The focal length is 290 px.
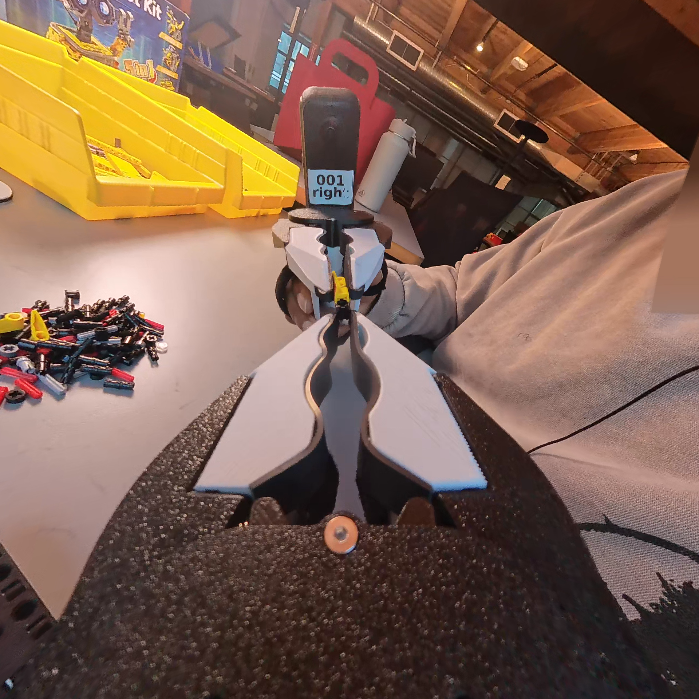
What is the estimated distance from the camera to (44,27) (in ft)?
1.324

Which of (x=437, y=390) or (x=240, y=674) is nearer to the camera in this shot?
(x=240, y=674)

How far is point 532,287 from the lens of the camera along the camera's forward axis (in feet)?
0.975

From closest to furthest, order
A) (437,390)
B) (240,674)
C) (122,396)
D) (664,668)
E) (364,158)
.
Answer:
(240,674) < (437,390) < (664,668) < (122,396) < (364,158)

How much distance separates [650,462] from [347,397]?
0.218 m

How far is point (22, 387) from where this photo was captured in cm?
16.8

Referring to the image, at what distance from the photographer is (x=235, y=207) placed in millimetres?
491

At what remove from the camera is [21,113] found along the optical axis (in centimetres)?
27.0

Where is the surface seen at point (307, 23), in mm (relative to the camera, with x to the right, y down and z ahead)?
(-552, -4285, 3851)

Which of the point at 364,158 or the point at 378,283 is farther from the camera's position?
the point at 364,158

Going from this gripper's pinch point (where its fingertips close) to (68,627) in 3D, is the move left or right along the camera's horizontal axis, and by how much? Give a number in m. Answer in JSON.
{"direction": "left", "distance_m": 0.043}

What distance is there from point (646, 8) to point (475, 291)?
4397 millimetres

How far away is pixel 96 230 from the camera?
1.027ft

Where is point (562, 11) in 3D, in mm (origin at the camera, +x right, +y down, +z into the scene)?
(1987, -3151, 2733)

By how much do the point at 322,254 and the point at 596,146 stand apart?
7.042 metres

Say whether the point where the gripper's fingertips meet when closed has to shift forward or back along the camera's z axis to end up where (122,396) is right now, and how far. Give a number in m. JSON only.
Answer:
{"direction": "forward", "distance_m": 0.042}

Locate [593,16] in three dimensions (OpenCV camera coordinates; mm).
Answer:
(2245, -3059, 2698)

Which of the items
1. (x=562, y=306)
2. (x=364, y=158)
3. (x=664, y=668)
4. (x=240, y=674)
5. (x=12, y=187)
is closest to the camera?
(x=240, y=674)

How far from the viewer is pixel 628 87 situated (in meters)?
2.954

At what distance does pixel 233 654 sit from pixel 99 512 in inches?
6.20

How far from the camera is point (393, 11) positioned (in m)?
4.681

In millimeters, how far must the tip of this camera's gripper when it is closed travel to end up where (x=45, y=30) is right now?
651

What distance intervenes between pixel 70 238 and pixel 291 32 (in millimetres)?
5256

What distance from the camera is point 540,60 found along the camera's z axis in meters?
4.060

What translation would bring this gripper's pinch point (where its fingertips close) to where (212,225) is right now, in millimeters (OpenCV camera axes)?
(-213, -178, 303)

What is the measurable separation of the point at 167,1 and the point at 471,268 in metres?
0.680
